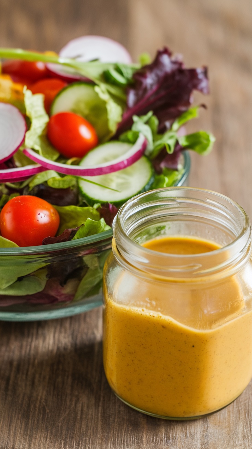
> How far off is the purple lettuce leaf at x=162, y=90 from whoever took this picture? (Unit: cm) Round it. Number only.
47
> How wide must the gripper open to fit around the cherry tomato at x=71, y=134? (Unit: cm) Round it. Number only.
2
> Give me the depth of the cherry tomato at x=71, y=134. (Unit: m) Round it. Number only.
0.42
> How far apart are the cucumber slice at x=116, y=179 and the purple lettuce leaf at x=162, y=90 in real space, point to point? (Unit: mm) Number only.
102
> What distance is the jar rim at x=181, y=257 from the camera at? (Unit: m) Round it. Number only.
0.31
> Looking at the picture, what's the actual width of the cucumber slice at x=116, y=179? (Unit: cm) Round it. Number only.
4
